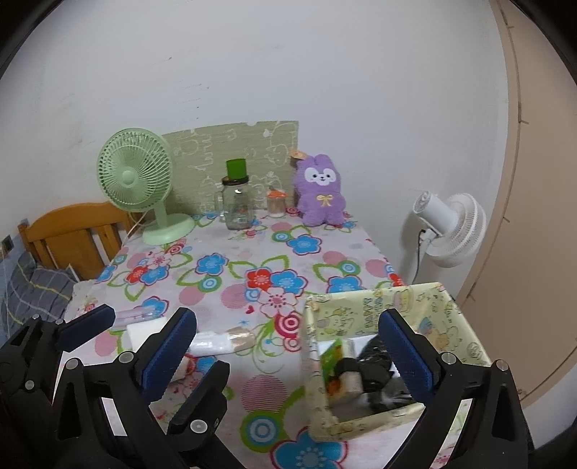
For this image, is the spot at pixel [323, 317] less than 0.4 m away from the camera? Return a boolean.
True
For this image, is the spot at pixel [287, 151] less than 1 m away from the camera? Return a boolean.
True
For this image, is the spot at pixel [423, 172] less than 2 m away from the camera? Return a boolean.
True
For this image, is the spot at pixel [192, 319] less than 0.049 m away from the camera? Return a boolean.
False
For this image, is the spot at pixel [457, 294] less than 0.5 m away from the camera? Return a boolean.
False
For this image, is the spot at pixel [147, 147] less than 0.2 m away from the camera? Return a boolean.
False
